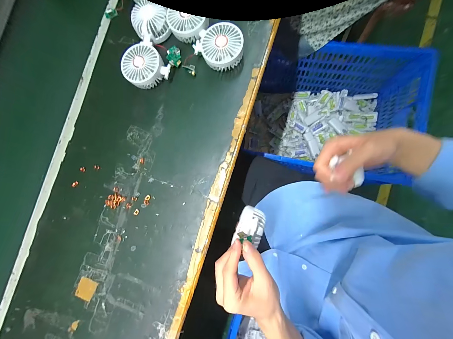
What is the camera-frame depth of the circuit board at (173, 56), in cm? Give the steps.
Edge pixels: (174, 45), (174, 66)
Physical size across the line of sight ≈ 4.9 cm
Apparent size = 66 − 45 = 21 px
Focal length ≈ 200 px
Depth = focal length × physical size / apparent size = 200 × 4.9 / 21 = 46.7 cm
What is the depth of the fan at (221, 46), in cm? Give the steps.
Edge pixels: (192, 45), (243, 45)
Physical size across the line of sight ≈ 11.1 cm
Apparent size = 243 − 192 = 51 px
Depth = focal length × physical size / apparent size = 200 × 11.1 / 51 = 43.5 cm
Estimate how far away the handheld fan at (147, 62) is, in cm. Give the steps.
Edge pixels: (129, 47), (156, 86)
Physical size across the line of sight ≈ 10.9 cm
Apparent size = √((156 − 129)² + (86 − 47)²) = 47 px
Depth = focal length × physical size / apparent size = 200 × 10.9 / 47 = 46.4 cm
